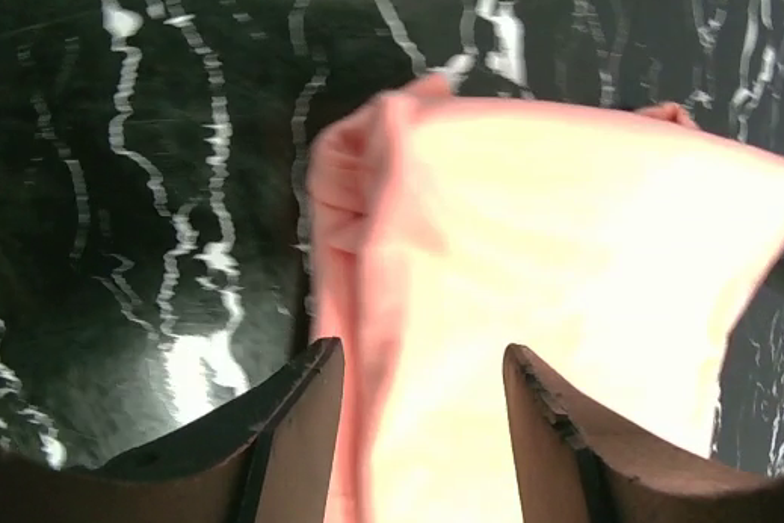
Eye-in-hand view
Along the gripper's pointing direction, how far is the fingertip plane from the pink fabric located at [601, 239] (centimetres)? No need to be exact. About 8 cm
Align with the pink fabric located at [601, 239]: left or right? Right
